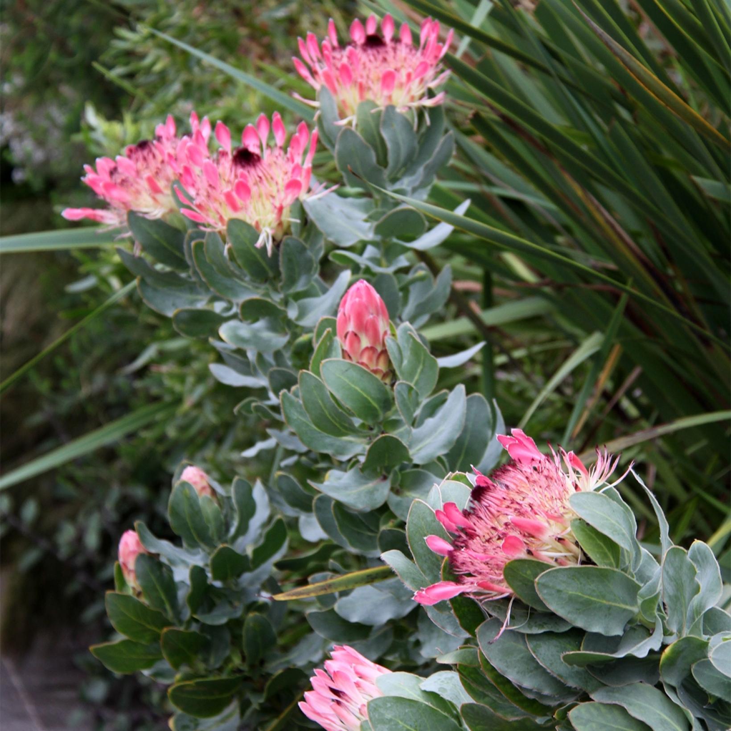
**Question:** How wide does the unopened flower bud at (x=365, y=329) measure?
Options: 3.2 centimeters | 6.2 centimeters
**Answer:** 3.2 centimeters

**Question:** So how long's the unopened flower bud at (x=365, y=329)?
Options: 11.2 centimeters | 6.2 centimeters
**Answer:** 6.2 centimeters

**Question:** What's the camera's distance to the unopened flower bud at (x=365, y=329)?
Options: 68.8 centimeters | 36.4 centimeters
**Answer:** 68.8 centimeters

